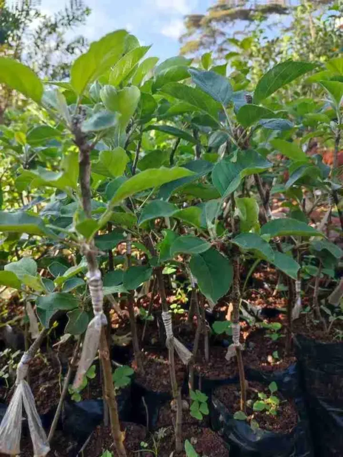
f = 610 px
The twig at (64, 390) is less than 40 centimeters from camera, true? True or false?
false

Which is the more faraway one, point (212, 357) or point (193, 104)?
Point (212, 357), by depth.

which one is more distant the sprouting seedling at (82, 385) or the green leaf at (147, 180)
Probably the sprouting seedling.

